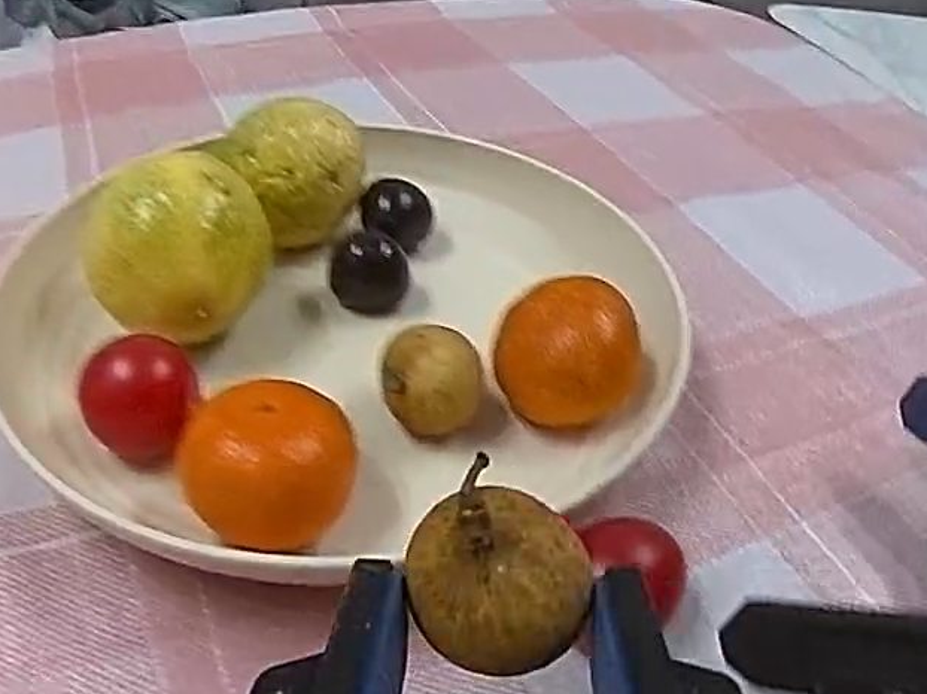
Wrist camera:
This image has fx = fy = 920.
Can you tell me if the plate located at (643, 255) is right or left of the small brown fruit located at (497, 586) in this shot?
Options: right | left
right
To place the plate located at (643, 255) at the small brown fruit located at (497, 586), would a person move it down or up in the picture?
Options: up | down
down
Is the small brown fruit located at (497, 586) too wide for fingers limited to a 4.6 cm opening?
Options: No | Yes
No
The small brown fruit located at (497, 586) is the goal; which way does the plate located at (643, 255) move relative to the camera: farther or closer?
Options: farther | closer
closer
